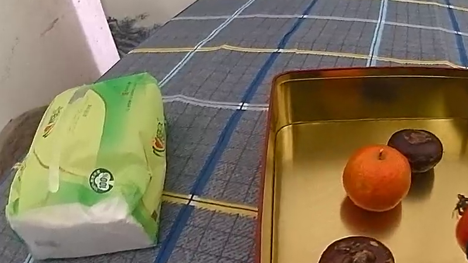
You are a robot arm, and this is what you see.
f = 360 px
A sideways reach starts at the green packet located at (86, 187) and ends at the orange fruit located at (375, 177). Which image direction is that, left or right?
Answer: Right.
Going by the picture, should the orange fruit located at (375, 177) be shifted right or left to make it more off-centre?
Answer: Right.
